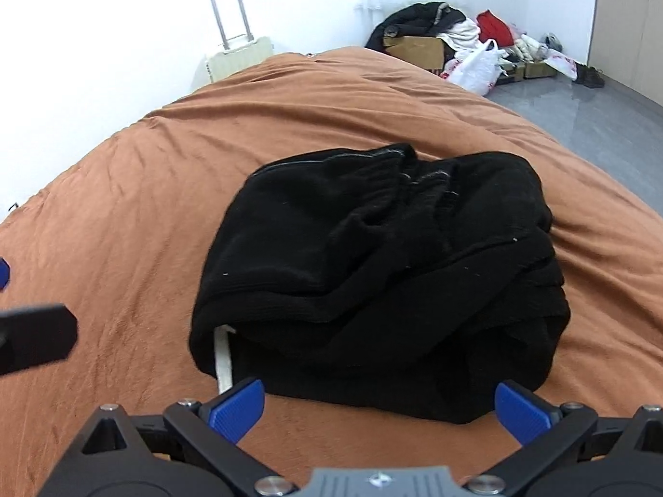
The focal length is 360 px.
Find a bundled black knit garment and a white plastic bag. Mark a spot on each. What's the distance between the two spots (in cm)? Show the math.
Bundled black knit garment: at (386, 279), depth ~ 25.5 cm
White plastic bag: at (475, 72), depth ~ 180.9 cm
Offset across the image ~ 143.9 cm
Depth offset = 180.9 - 25.5 = 155.4 cm
Total distance = sqrt(offset across the image**2 + depth offset**2) = sqrt(143.9**2 + 155.4**2) = 211.8 cm
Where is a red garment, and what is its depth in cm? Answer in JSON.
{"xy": [491, 27], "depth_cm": 189.5}
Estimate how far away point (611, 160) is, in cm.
157.9
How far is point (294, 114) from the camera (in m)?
0.598
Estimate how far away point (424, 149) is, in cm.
50.9
